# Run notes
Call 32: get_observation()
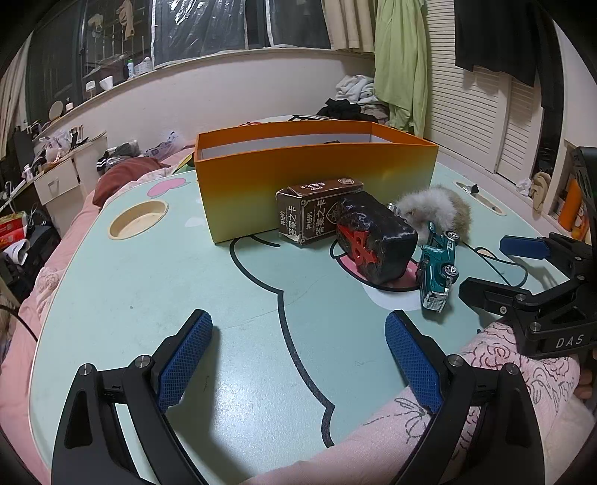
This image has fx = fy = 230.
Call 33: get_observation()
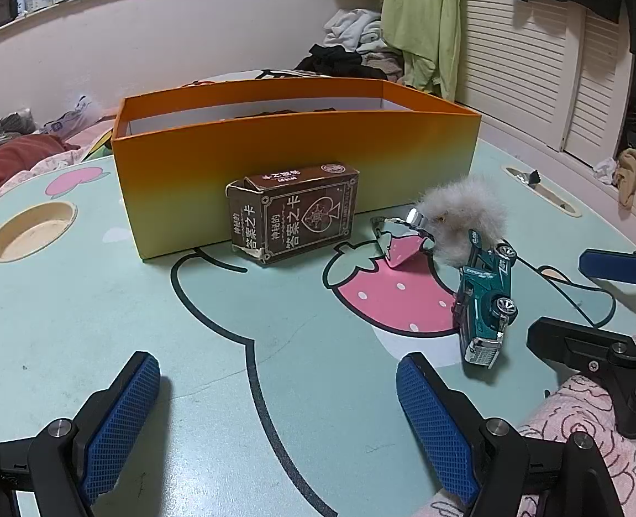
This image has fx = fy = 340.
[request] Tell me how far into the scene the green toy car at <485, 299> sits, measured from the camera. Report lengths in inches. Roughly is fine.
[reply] 5 inches
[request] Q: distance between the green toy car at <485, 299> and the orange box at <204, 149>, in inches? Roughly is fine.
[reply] 5 inches
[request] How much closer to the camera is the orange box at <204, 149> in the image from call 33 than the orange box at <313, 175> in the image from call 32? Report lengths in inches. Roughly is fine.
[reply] 1 inch
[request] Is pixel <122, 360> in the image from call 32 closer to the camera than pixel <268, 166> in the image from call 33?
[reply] yes
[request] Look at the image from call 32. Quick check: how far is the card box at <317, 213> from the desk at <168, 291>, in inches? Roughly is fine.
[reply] 4 inches
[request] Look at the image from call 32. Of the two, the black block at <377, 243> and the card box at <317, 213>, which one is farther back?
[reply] the card box
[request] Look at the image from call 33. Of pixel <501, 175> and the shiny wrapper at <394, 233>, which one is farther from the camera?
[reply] pixel <501, 175>
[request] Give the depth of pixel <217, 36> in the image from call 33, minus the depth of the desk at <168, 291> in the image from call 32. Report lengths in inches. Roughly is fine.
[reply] 37 inches
